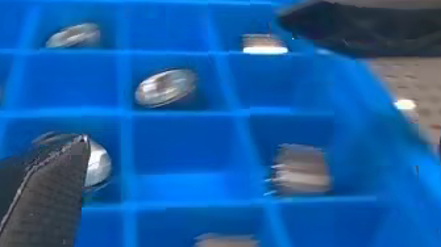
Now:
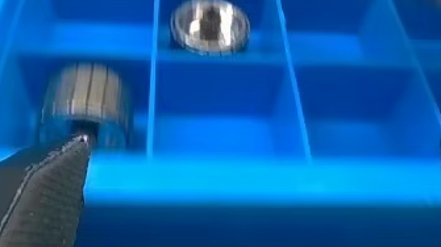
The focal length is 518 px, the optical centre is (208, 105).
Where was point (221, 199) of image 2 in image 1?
out of view
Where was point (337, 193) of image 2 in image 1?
out of view
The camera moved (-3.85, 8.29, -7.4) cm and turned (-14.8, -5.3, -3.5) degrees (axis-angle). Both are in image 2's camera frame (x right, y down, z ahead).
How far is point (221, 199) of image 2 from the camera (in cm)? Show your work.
Same point in image 1: out of view, so can't triangulate
Depth ≈ 13.2 cm
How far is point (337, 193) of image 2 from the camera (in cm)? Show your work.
Same point in image 1: out of view, so can't triangulate
Depth ≈ 13.5 cm
